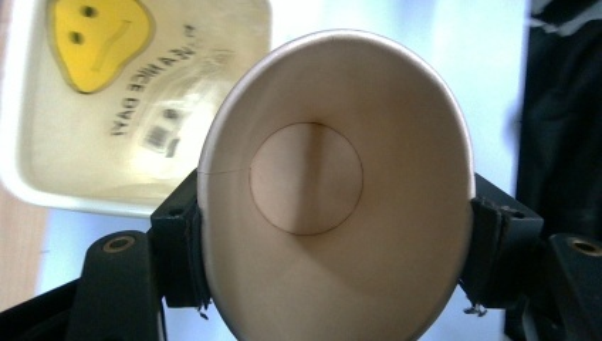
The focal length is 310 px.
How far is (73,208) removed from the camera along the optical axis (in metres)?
0.182

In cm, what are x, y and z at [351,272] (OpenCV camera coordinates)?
(1.7, 3.5, 10.6)

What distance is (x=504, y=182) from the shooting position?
352 mm

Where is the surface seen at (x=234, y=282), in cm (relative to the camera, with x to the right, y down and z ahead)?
(-1.7, 2.9, 7.9)

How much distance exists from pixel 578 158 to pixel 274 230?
369mm

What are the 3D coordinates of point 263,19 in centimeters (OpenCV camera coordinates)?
(-2.6, -10.4, 21.0)

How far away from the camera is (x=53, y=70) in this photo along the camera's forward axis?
0.204 metres

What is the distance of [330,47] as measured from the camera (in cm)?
7.2

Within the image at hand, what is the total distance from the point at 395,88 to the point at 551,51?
1.361ft

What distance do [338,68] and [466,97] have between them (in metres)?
0.330

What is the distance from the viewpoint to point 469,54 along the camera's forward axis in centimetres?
35.6

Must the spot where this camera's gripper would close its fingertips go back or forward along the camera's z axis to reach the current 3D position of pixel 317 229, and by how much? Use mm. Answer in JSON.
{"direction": "forward", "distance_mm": 37}

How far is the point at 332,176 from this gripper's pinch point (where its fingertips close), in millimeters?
31

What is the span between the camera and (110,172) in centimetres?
27.4

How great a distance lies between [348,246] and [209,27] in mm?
212

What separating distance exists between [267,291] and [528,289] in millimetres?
65

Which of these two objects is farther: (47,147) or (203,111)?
(203,111)

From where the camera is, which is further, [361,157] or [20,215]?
[20,215]

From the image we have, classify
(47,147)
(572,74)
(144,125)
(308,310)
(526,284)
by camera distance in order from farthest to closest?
(572,74) > (144,125) > (47,147) > (308,310) > (526,284)

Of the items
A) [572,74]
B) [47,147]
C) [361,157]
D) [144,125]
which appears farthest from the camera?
[572,74]

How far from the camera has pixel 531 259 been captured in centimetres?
6.9

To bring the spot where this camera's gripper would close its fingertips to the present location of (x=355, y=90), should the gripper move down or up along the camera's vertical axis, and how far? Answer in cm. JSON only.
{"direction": "up", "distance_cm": 3.2}

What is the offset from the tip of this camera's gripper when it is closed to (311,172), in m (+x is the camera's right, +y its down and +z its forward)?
(-0.005, -0.007, 0.030)

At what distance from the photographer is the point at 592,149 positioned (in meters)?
0.327

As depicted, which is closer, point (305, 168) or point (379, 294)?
point (379, 294)

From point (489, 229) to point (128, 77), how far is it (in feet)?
0.963

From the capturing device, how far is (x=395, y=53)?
0.070 m
